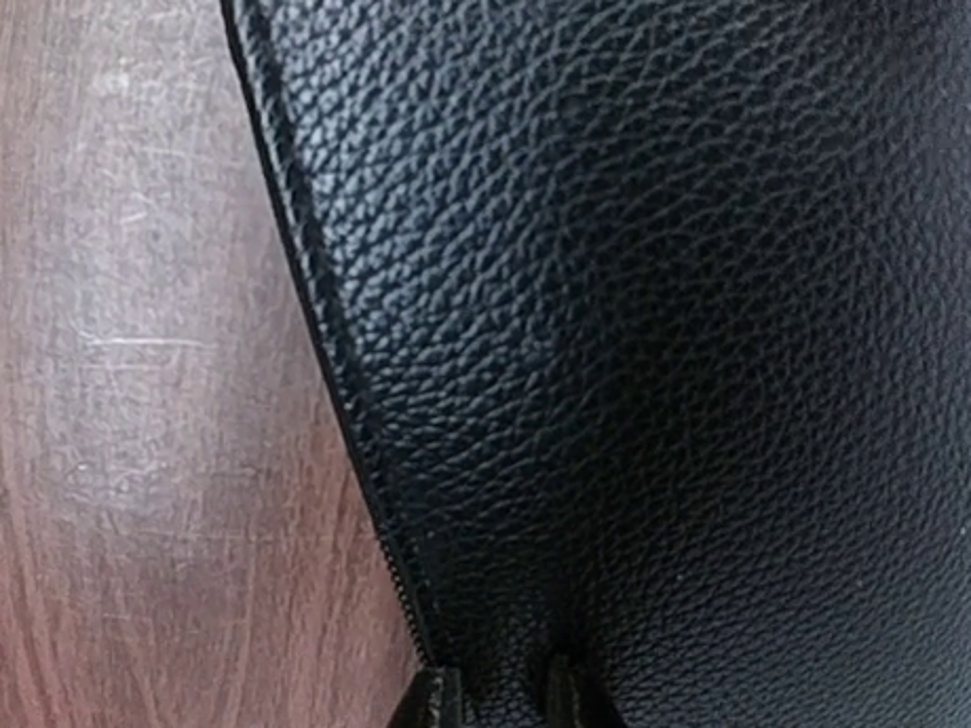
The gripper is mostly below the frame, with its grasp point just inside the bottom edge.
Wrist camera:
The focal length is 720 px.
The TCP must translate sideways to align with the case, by 1 inch right.
